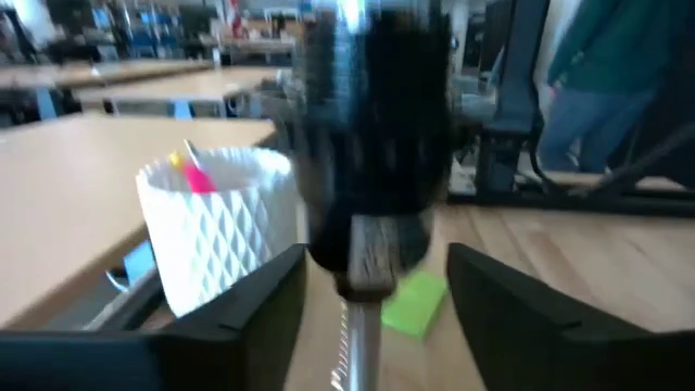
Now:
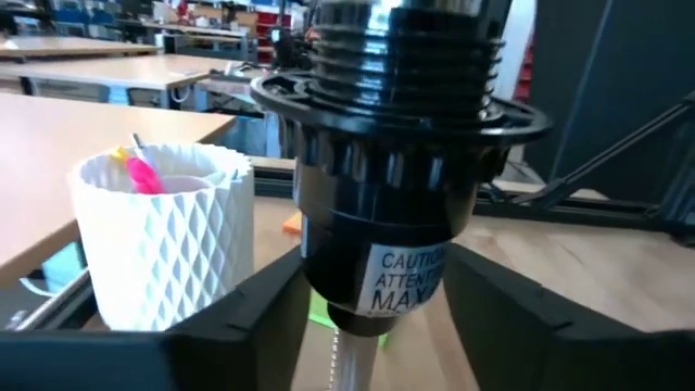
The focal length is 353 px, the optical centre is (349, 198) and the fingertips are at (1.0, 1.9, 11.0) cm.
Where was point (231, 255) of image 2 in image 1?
[275, 249]
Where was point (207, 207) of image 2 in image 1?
[253, 204]
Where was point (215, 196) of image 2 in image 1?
[259, 193]
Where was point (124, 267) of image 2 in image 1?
[184, 262]
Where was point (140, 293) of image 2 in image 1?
[198, 286]
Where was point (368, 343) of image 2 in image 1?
[374, 318]
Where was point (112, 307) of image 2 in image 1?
[176, 299]
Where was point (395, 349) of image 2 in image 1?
[434, 341]
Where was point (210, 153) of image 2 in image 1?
[255, 156]
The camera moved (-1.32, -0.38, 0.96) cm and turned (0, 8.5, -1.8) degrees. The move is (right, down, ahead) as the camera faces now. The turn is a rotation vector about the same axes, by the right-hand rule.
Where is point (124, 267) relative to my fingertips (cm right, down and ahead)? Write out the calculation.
In image 1: (184, 262)
Lens distortion: small
Without the rotation = (184, 262) rotated by (0, -8.5, 1.8) degrees = (113, 261)
Shift in x = 113 - 124 = -11 px
Pixels from centre = 113 - 349 = -236 px
Depth = (focal length * move right - pixels from centre * move ahead) / shift = (353 * (-1.32) - (-236) * 0.96) / (-11) = (-465.96 - (-226.56)) / (-11) = -239.4 / (-11) = 21.8 cm
Right of the camera ≈ -14.1 cm
Down from the camera ≈ 4.3 cm
Offset = (right, down, depth) - fingertips = (-14.1, 4.3, 21.8) - (1.0, 1.9, 11.0) = (-15.1, 2.4, 10.8) cm
Would closing now pinch that exact spot? no
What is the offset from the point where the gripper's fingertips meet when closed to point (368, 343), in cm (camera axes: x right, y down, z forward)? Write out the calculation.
In image 1: (374, 318)
Lens distortion: small
Without the rotation = (374, 318) rotated by (0, -8.5, 1.8) degrees = (318, 318)
Shift in x = 318 - 368 = -50 px
Pixels from centre = 318 - 349 = -31 px
Depth = (focal length * move right - pixels from centre * move ahead) / shift = (353 * (-1.32) - (-31) * 0.96) / (-50) = (-465.96 - (-29.76)) / (-50) = -436.2 / (-50) = 8.7 cm
Right of the camera = (x - centre x) * depth / focal length = (368 - 349) * 8.7 / 353 = 0.5 cm
Down from the camera = (y - centre y) * depth / focal length = (343 - 198) * 8.7 / 353 = 3.6 cm
Offset = (right, down, depth) - fingertips = (0.5, 3.6, 8.7) - (1.0, 1.9, 11.0) = (-0.5, 1.7, -2.3) cm
Would closing now pinch that exact spot? maybe
